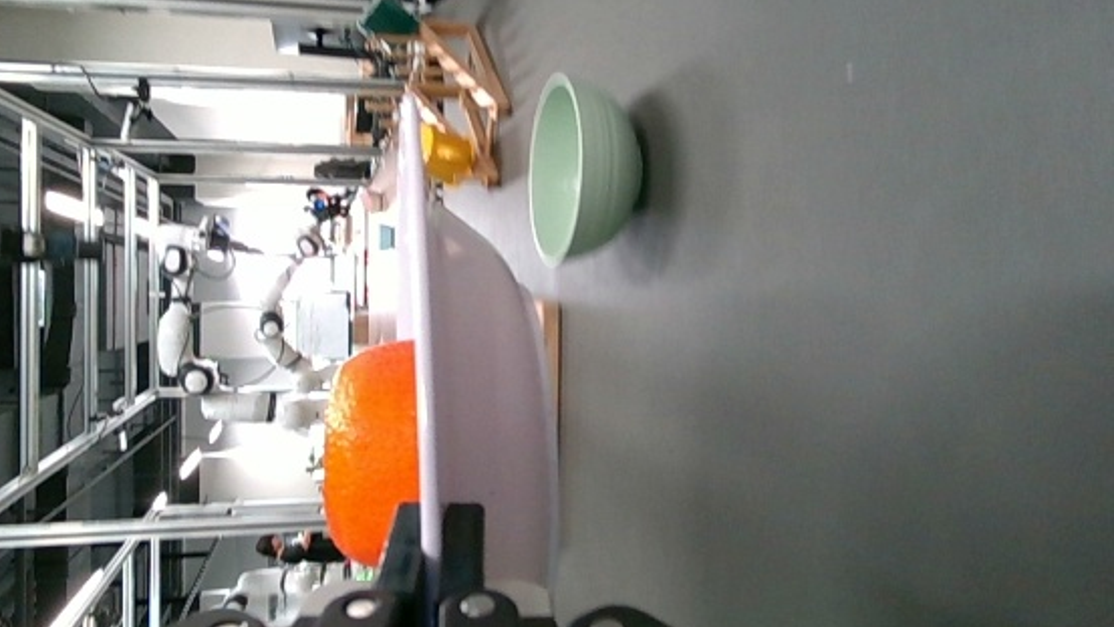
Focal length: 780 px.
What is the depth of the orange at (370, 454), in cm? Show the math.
Real size ≈ 5.9 cm
Edge pixels: (370, 347), (370, 565)
Apparent size = 565 − 347 = 218 px
Distance from the camera = focal length × real size ÷ apparent size = 780 × 5.9 ÷ 218 = 21.1 cm
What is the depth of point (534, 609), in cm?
13.6
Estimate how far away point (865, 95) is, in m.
0.316
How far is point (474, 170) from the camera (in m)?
1.025
